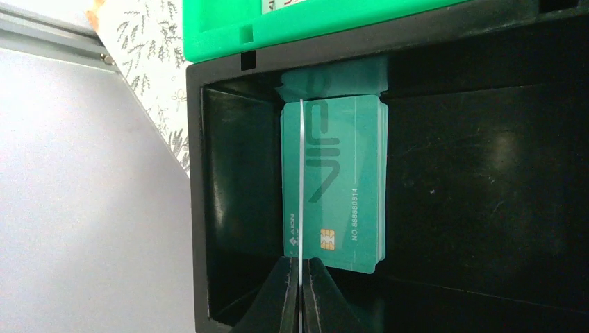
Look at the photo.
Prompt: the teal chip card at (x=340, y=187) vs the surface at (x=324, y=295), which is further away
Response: the teal chip card at (x=340, y=187)

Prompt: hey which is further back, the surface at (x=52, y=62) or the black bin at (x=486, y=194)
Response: the surface at (x=52, y=62)

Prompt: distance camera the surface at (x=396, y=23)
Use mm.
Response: 84 millimetres

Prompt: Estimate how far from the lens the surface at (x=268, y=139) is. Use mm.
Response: 160 millimetres

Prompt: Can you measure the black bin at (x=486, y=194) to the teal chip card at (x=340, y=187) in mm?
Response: 68 millimetres

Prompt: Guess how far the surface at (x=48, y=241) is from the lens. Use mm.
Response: 189 millimetres

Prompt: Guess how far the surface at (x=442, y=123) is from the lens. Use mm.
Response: 147 millimetres

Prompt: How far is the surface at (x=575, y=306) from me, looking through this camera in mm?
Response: 125 millimetres

